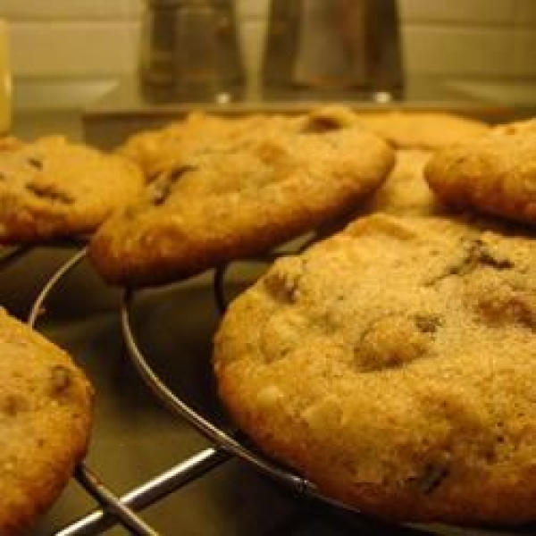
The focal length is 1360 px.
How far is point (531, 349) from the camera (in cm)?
25.7
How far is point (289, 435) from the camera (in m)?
0.26
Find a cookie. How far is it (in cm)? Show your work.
Position in the image: (239, 200)
Opposite edges: (92, 259), (381, 141)
Size in pixels = √((381 − 92)² + (259 − 141)²) = 312 px
True size ≈ 7.5 cm
Depth = focal length × true size / size in pixels = 1360 × 7.5 / 312 = 32.7 cm
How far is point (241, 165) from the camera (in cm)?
33.6
